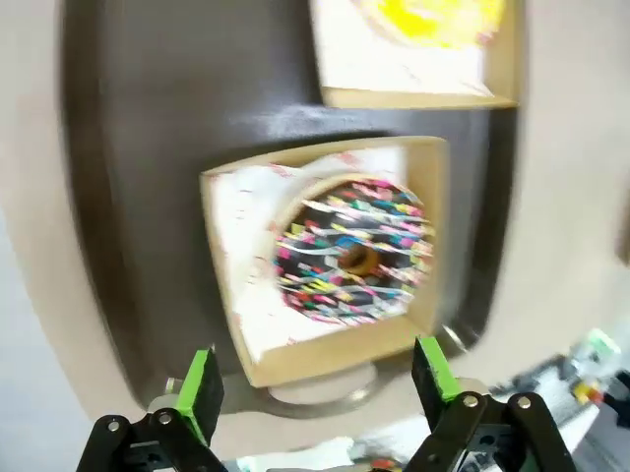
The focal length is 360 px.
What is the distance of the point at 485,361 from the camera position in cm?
33.8

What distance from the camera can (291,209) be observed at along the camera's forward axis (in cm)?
19.1

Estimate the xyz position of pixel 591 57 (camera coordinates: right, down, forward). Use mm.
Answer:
(269, -178, 235)

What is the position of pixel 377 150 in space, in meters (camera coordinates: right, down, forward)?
(0.039, -0.055, 0.212)

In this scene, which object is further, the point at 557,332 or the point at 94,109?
the point at 557,332

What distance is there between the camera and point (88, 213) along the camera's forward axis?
17.5 cm

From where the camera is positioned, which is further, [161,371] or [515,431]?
[161,371]

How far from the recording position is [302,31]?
181 mm

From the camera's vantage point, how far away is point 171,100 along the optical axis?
18.0 centimetres

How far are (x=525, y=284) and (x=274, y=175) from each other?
0.273 metres

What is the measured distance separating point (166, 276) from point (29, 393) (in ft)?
0.629

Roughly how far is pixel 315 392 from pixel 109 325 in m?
0.164

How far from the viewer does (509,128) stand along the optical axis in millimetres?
217

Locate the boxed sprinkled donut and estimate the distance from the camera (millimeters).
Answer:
[353,258], 197 millimeters

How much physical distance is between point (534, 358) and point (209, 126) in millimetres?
434

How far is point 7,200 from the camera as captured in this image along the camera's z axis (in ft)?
0.563

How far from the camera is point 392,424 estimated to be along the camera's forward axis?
333 millimetres

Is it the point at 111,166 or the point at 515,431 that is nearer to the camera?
the point at 515,431
